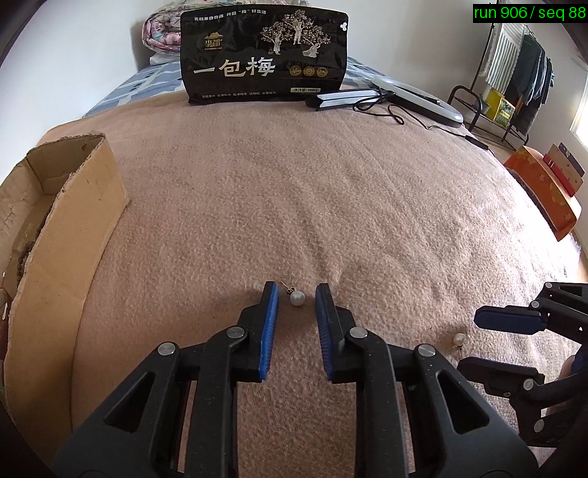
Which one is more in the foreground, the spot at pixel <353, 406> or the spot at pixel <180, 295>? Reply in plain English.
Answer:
Of the spot at pixel <353, 406> and the spot at pixel <180, 295>, the one in front from the camera's view is the spot at pixel <353, 406>.
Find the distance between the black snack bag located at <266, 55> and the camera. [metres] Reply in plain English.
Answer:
From the lens, the black snack bag located at <266, 55> is about 0.241 m away.
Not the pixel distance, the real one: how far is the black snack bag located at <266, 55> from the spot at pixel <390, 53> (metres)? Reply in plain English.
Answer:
As the crow flies, the black snack bag located at <266, 55> to the spot at pixel <390, 53> is 1.637 m.
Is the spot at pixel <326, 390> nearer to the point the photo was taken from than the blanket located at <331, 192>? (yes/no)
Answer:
yes
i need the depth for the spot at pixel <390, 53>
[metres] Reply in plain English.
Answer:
The z-distance from the camera to the spot at pixel <390, 53> is 1.196 m.
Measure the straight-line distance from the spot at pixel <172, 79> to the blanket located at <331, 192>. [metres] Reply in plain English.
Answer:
The vector from the spot at pixel <172, 79> to the blanket located at <331, 192> has a length of 0.548 m.
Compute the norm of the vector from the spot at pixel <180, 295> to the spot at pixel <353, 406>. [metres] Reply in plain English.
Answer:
As the crow flies, the spot at pixel <180, 295> to the spot at pixel <353, 406> is 0.112 m.
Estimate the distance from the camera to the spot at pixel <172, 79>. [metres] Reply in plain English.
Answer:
The photo places the spot at pixel <172, 79> at a depth of 0.417 m.
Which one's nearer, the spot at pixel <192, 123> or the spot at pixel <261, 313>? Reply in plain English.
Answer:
The spot at pixel <192, 123> and the spot at pixel <261, 313> differ in depth, and the closer of them is the spot at pixel <261, 313>.
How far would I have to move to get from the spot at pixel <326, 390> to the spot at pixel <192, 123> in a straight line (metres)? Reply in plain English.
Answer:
The direct distance between the spot at pixel <326, 390> and the spot at pixel <192, 123> works out to 0.293 m.
